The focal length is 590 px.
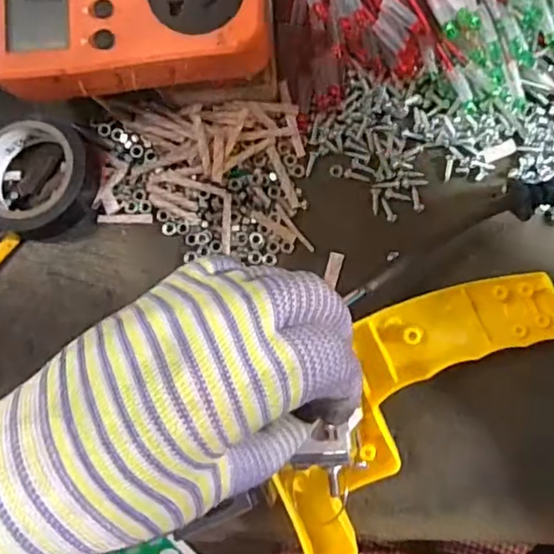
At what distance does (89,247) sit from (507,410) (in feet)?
0.760

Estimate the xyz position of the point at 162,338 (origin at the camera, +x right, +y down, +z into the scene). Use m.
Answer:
(-0.035, 0.019, 0.187)

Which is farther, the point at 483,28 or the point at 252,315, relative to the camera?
the point at 483,28

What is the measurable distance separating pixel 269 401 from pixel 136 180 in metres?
0.172

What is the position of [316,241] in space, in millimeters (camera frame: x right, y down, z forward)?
(21, -19, 308)

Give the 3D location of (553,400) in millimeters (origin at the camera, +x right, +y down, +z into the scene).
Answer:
(139, 62, 296)

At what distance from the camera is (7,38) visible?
25.8cm

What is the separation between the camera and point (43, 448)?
0.612ft

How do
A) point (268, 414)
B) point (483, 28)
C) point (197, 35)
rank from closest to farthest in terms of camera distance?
point (268, 414), point (197, 35), point (483, 28)

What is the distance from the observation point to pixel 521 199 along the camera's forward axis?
0.269m

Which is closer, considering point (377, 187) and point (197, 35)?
point (197, 35)

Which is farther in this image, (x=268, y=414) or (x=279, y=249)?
(x=279, y=249)

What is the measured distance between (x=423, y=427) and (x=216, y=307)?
155mm

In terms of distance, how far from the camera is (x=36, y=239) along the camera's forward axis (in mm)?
315

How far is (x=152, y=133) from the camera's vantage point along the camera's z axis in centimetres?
30.8

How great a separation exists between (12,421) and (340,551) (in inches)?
6.48

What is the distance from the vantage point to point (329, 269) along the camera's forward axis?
30.6cm

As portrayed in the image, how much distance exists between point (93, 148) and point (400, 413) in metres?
0.208

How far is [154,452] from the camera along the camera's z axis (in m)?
0.177

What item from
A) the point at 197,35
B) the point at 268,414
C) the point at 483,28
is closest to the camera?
the point at 268,414

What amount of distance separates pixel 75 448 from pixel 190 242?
0.481ft

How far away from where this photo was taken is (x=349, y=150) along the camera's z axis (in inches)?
12.06
